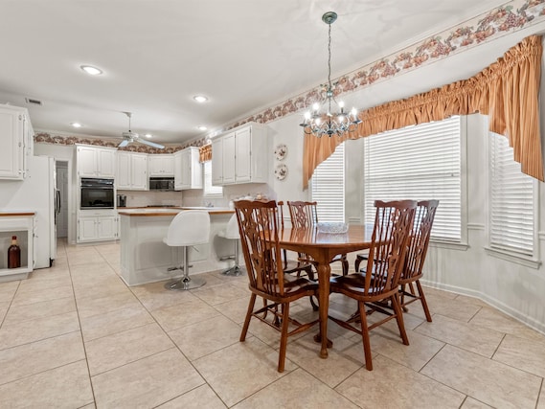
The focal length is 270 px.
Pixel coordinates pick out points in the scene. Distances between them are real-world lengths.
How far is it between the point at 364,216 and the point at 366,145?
1.00 m

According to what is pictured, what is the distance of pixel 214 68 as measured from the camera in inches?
136

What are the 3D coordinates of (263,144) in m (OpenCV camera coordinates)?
(-0.13, -1.04, 4.64)

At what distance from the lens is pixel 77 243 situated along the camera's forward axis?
629 centimetres

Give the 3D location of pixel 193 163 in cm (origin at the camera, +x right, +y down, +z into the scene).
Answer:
(-188, -100, 659)

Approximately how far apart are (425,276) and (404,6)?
2.84 metres

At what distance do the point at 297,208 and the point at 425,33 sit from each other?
7.32 ft

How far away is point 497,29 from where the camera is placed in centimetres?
220

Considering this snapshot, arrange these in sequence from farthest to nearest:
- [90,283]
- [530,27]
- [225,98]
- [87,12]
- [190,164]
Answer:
[190,164], [225,98], [90,283], [87,12], [530,27]

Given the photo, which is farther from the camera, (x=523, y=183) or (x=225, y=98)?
(x=225, y=98)

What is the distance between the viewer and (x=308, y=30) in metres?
2.62

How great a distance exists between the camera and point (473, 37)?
233 centimetres

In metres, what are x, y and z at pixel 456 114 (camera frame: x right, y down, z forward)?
(1.95, -0.95, 2.75)

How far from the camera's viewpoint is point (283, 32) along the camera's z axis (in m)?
2.66

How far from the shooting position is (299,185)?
4.19m

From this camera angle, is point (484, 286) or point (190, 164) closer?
point (484, 286)

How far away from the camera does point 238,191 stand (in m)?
5.49

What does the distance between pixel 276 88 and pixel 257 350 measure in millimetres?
3481

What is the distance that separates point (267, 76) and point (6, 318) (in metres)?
3.74

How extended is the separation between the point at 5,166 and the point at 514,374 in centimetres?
564

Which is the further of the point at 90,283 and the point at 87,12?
the point at 90,283

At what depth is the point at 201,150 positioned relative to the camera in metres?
6.30

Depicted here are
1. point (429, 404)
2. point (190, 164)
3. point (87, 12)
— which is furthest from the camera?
point (190, 164)
